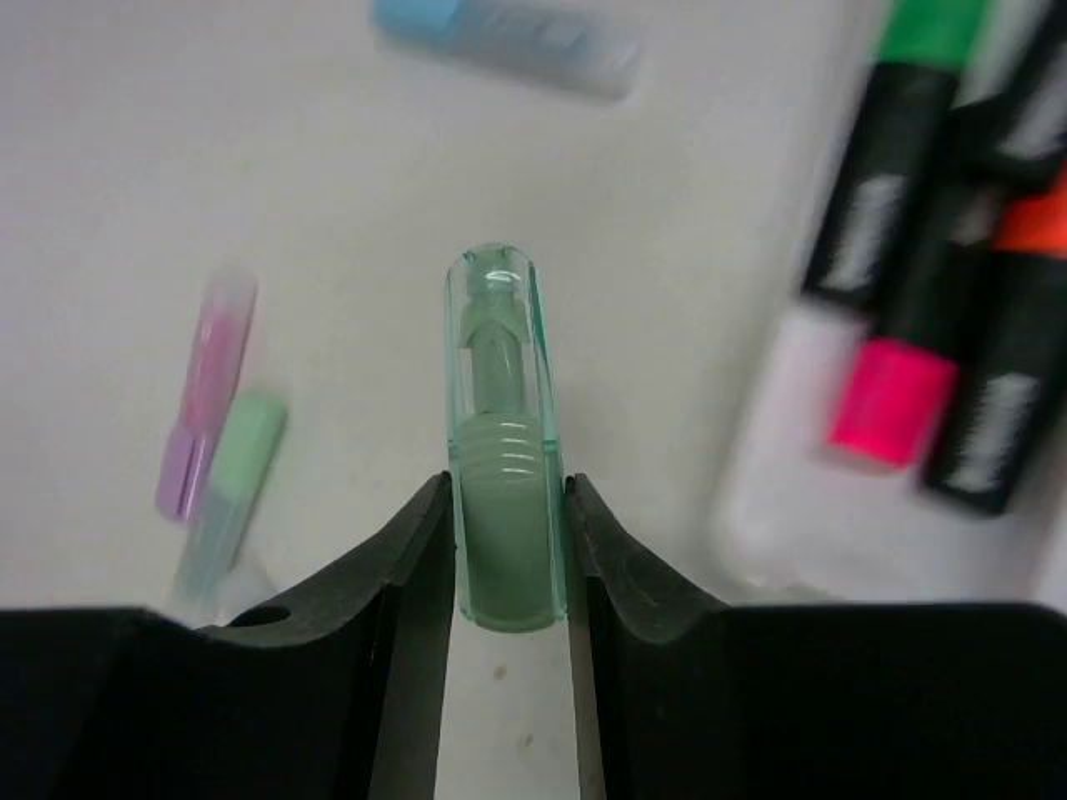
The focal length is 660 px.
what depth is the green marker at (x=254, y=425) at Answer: Approximately 11.1 inches.
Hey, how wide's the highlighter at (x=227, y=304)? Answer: roughly 0.9 inches
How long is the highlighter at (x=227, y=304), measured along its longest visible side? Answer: Looks like 4.7 inches.
